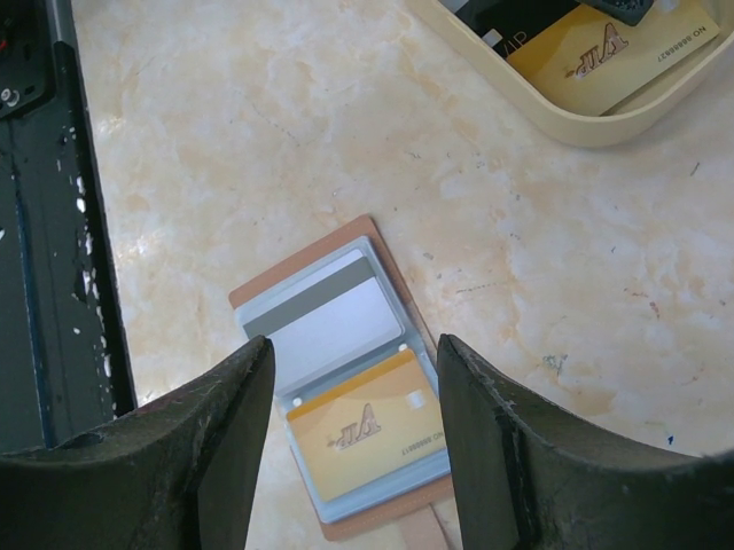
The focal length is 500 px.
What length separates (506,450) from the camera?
79 mm

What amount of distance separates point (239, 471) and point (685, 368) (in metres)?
0.220

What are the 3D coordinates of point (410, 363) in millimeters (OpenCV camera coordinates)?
(23, 48, 265)

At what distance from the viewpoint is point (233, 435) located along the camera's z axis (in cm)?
10.0

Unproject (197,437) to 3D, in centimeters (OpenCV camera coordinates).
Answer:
(-2.7, 2.6, 8.0)

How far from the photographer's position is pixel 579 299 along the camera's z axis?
253 millimetres

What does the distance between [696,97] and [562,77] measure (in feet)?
0.217

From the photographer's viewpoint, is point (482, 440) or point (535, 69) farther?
point (535, 69)

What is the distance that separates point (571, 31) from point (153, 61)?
291mm

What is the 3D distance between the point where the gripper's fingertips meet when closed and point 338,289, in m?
0.132

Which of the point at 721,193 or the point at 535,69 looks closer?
the point at 721,193

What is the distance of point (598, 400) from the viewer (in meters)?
0.244

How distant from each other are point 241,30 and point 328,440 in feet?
0.920

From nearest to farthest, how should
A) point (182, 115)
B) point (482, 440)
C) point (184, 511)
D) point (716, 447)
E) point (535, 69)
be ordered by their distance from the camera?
point (184, 511)
point (482, 440)
point (716, 447)
point (535, 69)
point (182, 115)

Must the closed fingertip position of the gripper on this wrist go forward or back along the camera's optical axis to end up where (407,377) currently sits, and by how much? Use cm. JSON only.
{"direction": "forward", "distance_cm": 11.6}

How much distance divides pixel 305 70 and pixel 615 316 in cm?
23.9

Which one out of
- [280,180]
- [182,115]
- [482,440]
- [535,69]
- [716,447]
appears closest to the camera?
[482,440]

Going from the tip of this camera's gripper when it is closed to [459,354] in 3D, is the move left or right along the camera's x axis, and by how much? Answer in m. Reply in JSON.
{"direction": "right", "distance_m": 0.026}

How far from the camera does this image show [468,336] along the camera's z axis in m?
0.269

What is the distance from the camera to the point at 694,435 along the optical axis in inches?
9.02

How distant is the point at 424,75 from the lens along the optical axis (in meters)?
0.296

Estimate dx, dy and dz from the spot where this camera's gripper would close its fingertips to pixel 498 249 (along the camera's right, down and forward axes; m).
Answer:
(0.075, -0.036, 0.121)

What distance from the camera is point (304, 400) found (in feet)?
0.929

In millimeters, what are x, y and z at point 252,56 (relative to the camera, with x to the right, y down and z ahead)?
(-78, -150, 340)

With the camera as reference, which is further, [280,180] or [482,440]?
[280,180]

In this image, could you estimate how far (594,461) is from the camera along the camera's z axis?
2.40 inches

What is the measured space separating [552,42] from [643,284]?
13.4 cm
